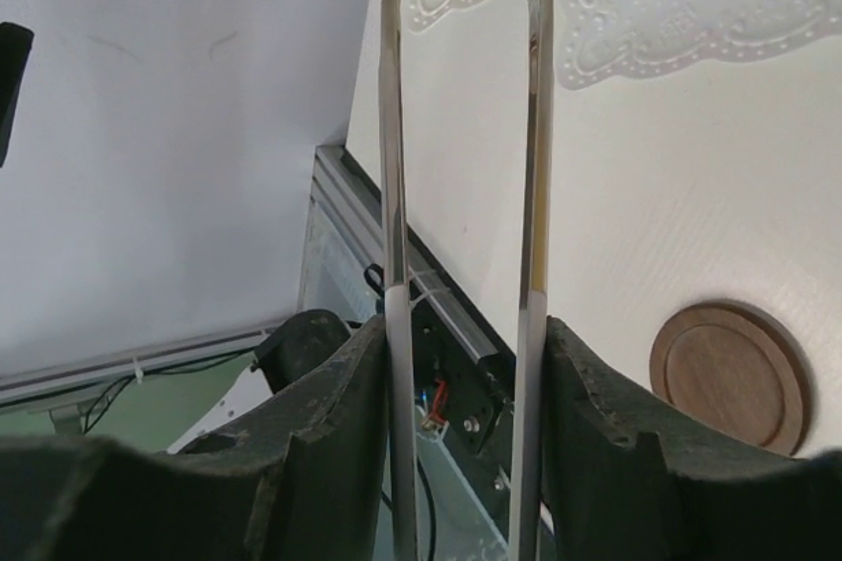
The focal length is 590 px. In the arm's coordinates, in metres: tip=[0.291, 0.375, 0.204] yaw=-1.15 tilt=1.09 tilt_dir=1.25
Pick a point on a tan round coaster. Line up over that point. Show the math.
Tan round coaster: at (724, 360)
Going straight down, the gripper lands at: (829, 235)
Gap right in the image ≈ -0.039 m
Gap up in the image ≈ -0.071 m
Image right, in the arm's axes = (cos(yaw), sin(yaw)) = (cos(-1.15), sin(-1.15)) = (0.408, -0.913)
Image up, in the arm's axes = (-sin(yaw), cos(yaw)) = (0.913, 0.408)
Move = gap right · image right + gap up · image up = -0.039 · (0.408, -0.913) + (-0.071) · (0.913, 0.408) = (-0.081, 0.007) m
Target = tip + move = (0.291, 0.375) + (-0.081, 0.007) = (0.210, 0.382) m
Length of the move = √((-0.081)² + 0.007²) = 0.081 m
Lined up to begin with (within 0.02 m)? 0.081 ≥ 0.02, so no
